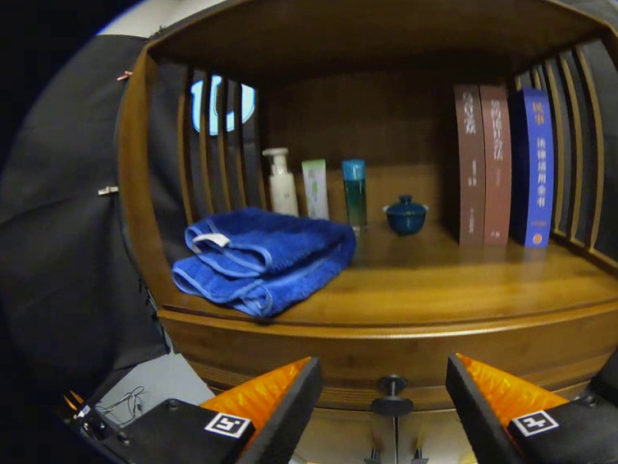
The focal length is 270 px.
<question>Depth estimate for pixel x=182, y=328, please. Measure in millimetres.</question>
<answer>Approximately 256 millimetres.</answer>
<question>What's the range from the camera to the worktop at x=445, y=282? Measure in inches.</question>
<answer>Estimated at 9.3 inches.</answer>
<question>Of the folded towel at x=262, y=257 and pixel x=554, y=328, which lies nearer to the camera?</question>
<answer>The closer one is pixel x=554, y=328.</answer>
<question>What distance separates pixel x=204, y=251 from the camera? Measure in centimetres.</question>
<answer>Estimated at 30.3 centimetres.</answer>
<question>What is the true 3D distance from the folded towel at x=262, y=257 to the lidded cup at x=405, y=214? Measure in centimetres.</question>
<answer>Around 23.4 centimetres.</answer>
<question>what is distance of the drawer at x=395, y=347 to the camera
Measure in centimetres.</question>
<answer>Estimated at 18.3 centimetres.</answer>
